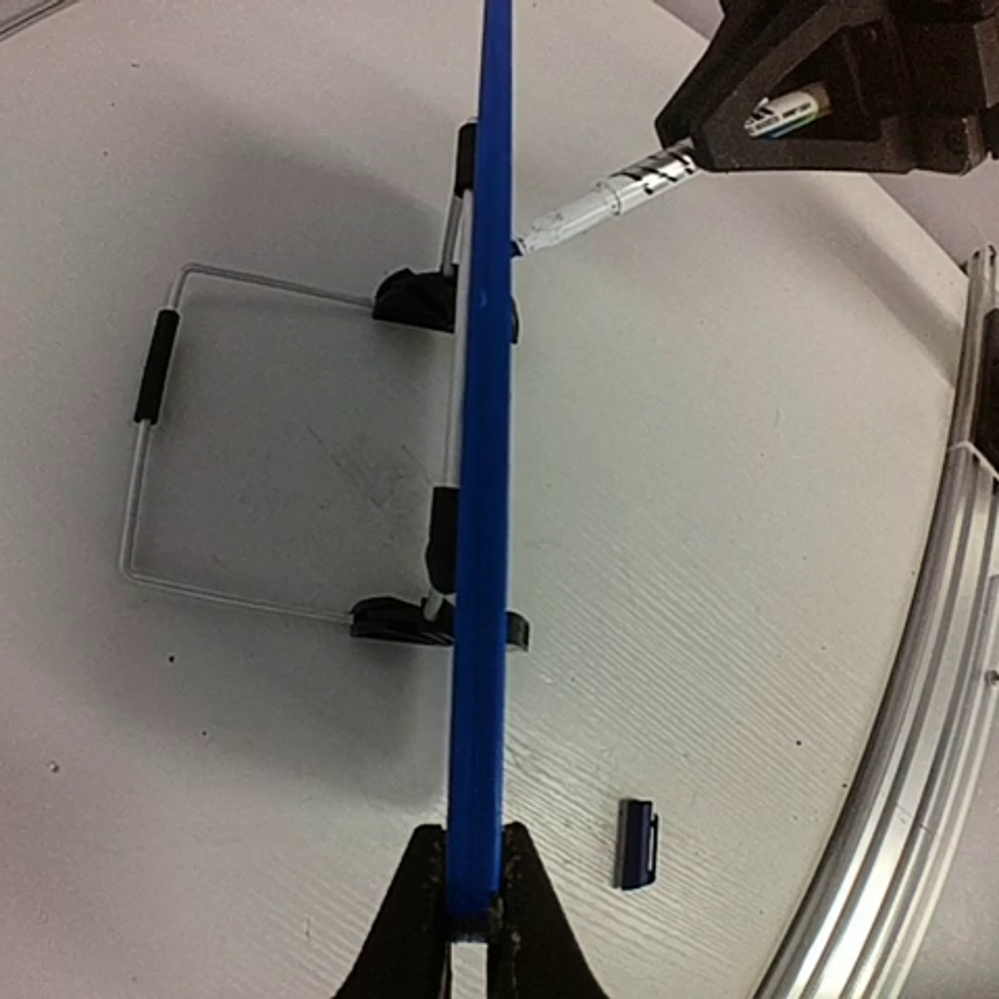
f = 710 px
Relative to the gripper, the white marker @ <669, 167> is on the right.
To bring the jaws onto the white marker @ <669, 167> vertically in the wrist view, the gripper should travel 9.0 cm up.
To be level with the white marker @ <669, 167>, the gripper must still advance 12.7 cm.
